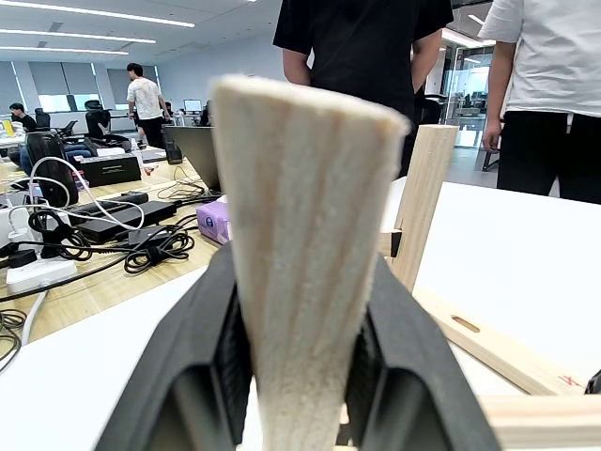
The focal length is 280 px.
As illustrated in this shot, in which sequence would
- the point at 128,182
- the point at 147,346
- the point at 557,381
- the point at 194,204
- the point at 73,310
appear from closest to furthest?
the point at 147,346, the point at 557,381, the point at 73,310, the point at 194,204, the point at 128,182

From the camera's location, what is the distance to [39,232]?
1.652 ft

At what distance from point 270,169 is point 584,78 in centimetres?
137.9

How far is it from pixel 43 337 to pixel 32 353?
25mm

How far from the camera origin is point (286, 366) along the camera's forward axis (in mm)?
64

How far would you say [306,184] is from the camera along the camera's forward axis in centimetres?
4.7

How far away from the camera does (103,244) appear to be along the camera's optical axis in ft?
1.912

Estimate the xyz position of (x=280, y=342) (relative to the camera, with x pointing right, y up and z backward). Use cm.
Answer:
(-0.4, -2.3, -6.1)

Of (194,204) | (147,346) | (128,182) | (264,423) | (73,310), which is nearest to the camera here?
(147,346)

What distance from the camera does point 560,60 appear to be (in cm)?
93.9

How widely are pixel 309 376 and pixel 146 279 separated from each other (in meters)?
0.484

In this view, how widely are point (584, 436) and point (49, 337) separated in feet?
1.624

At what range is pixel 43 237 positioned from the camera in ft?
1.649

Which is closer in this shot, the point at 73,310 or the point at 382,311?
the point at 382,311

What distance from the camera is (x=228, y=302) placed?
6.1 centimetres

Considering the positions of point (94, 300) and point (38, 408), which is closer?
point (38, 408)

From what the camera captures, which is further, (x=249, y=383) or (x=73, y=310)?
(x=73, y=310)

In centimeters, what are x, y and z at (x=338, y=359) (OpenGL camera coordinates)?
(0.9, -2.8, -6.2)

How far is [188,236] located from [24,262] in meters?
0.262

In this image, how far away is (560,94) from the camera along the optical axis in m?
0.964

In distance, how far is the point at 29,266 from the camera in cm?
47.1

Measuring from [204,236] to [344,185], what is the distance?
0.605 meters

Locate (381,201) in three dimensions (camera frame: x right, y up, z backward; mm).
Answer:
(14, 6, -49)
